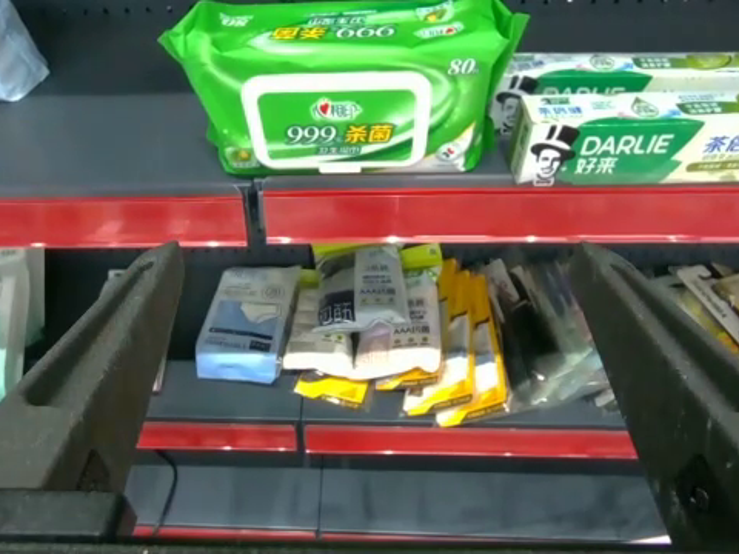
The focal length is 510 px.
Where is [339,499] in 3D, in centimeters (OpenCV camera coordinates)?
(-6.3, 42.5, 98.1)

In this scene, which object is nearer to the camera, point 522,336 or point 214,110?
point 214,110

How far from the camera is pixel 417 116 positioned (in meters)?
0.327

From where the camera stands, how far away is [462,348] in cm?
71.4

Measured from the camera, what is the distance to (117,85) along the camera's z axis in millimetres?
481

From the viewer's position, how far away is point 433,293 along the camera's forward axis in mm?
746

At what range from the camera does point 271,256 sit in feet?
2.721

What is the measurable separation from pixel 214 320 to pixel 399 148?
49.4 centimetres

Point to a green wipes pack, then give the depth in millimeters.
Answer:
(341, 85), 309 millimeters

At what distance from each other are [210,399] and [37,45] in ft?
1.580

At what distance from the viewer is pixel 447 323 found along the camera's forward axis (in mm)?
738

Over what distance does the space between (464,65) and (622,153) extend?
0.134 metres

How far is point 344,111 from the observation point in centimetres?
32.1

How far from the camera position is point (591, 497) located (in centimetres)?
98.8

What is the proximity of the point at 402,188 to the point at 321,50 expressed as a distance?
11.4 cm

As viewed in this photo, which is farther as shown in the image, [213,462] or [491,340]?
[213,462]

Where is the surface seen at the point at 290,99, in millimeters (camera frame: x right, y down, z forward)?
(-51, -110, 315)
